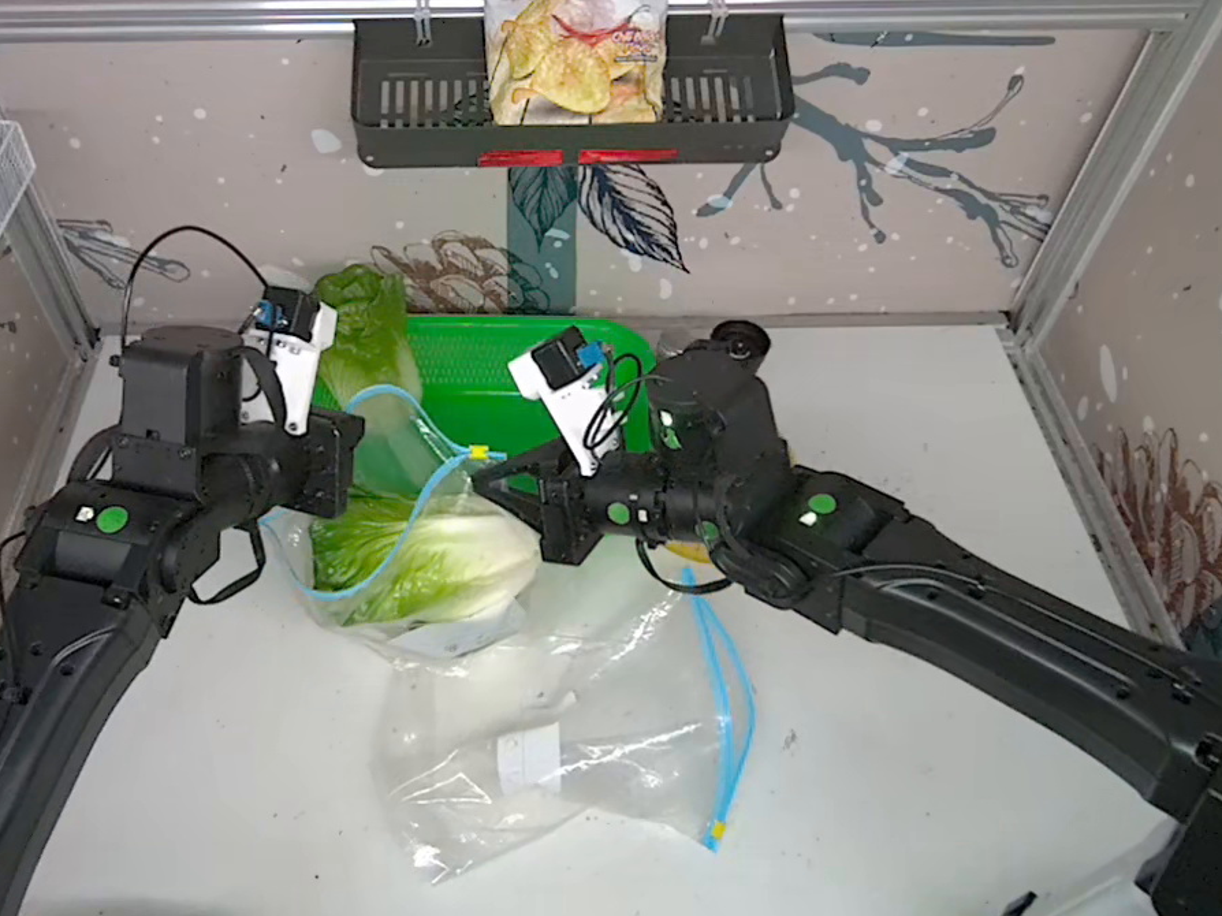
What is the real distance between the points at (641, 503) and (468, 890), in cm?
39.4
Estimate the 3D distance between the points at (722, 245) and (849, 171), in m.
0.17
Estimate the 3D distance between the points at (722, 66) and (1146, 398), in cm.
62.4
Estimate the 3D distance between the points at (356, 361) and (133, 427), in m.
0.49
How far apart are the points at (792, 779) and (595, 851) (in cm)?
18.8
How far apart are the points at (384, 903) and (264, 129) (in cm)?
78.0
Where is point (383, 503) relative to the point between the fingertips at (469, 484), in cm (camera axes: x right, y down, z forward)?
-6.8, 1.8, 3.8
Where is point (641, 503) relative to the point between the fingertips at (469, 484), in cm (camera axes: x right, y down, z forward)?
11.4, 0.5, -8.9
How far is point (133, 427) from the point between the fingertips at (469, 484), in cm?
25.8
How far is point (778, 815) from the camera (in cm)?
85.6
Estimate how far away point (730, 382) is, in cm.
57.8
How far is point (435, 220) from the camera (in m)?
1.19
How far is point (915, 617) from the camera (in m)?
0.52
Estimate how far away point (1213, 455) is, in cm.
100.1
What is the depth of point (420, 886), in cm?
80.1
